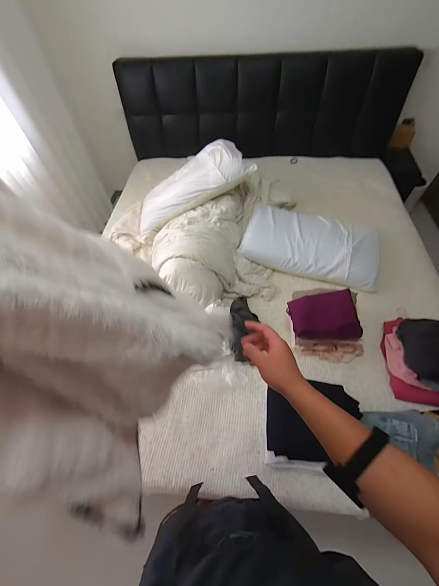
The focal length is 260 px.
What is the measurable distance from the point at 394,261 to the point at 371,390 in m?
0.752

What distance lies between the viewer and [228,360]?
1023 millimetres

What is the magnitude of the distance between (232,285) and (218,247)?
187mm

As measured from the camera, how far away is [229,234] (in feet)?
4.280

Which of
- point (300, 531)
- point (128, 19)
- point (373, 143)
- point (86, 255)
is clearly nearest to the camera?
point (86, 255)

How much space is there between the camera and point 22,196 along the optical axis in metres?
1.393

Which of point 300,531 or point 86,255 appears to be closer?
point 86,255

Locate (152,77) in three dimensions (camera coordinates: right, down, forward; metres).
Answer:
(-0.423, -1.356, 1.626)

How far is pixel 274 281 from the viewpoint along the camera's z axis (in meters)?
1.287

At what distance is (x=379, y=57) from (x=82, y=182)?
1990 mm

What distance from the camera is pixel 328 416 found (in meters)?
0.390

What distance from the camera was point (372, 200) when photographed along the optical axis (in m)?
1.636

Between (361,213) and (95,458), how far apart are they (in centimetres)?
177.5

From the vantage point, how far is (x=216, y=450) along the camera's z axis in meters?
0.883

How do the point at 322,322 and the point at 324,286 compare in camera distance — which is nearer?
the point at 322,322

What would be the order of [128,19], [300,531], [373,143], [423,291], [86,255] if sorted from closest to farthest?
[86,255] → [300,531] → [423,291] → [128,19] → [373,143]

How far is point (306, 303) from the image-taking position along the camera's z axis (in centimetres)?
97.4

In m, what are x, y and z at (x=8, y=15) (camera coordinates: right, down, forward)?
(-1.014, -1.331, 1.238)

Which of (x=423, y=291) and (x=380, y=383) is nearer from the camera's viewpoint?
(x=380, y=383)

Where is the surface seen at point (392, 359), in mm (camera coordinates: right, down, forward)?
(664, 257, 993)

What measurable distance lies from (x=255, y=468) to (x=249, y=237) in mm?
979

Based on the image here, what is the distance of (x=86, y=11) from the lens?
1.408 metres

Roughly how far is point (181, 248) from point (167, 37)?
137.3 centimetres
